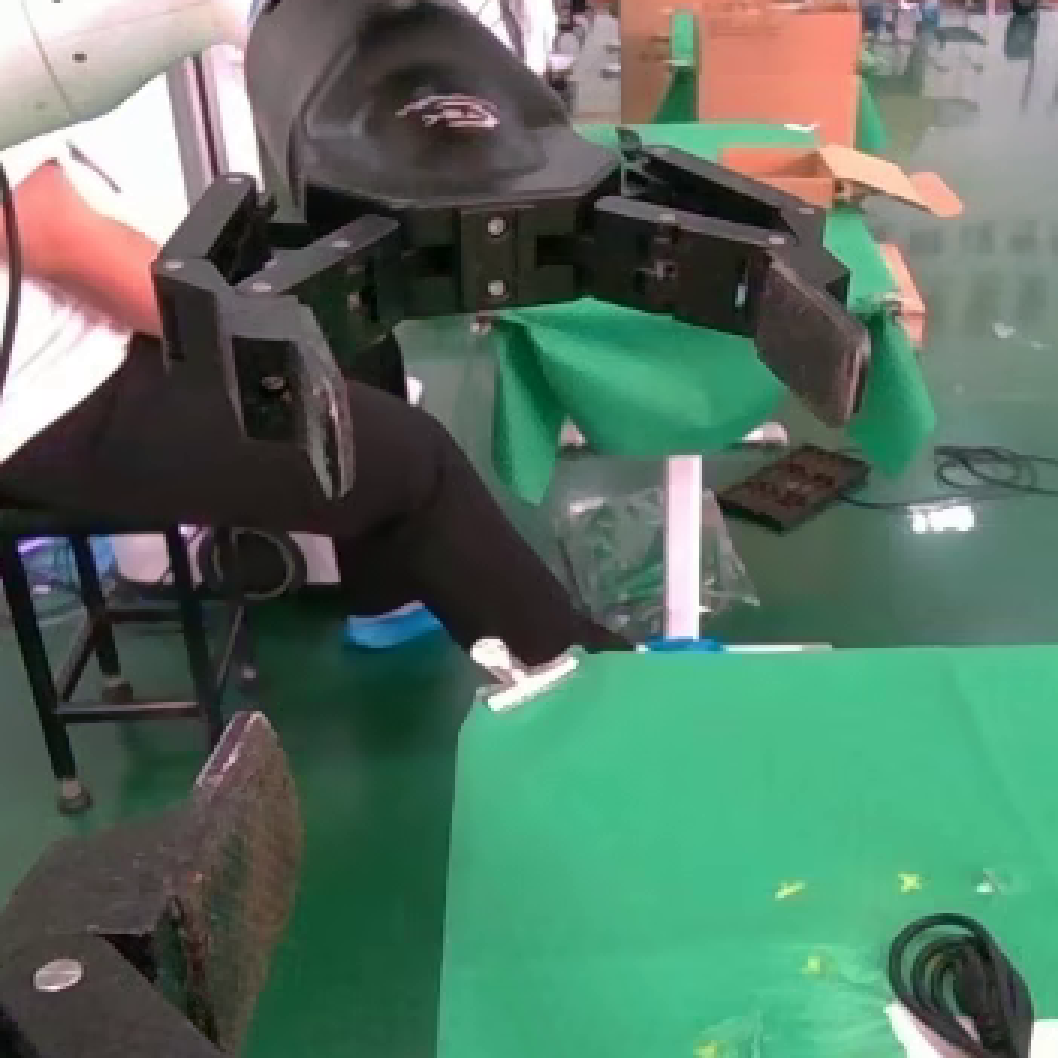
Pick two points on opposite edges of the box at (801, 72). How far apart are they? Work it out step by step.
True size ≈ 31.5 cm
Endpoints: (700, 72), (857, 72)
Apparent size = 857 - 700 = 157 px
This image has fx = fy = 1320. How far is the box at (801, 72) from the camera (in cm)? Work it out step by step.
Depth = focal length · true size / apparent size = 1320 · 31.5 / 157 = 264.8 cm
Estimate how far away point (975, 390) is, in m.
2.910
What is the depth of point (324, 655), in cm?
223.9
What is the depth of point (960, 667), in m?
0.901
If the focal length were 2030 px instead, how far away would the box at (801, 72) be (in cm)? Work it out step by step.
Depth = focal length · true size / apparent size = 2030 · 31.5 / 157 = 407.3 cm
